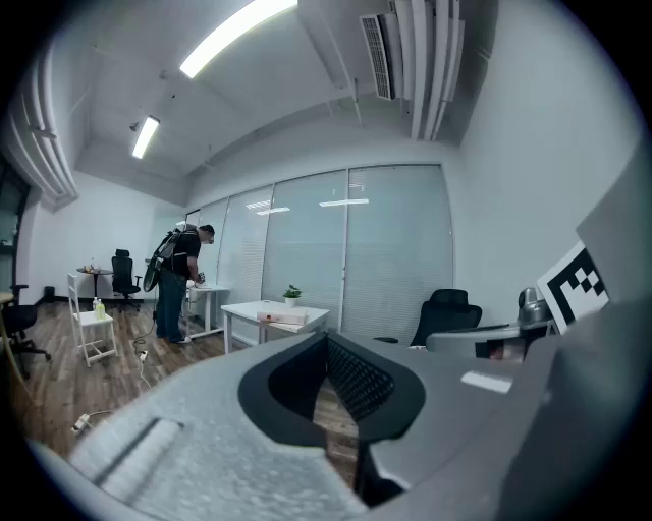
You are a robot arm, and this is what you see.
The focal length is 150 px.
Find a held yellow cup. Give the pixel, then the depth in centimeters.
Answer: held yellow cup not visible
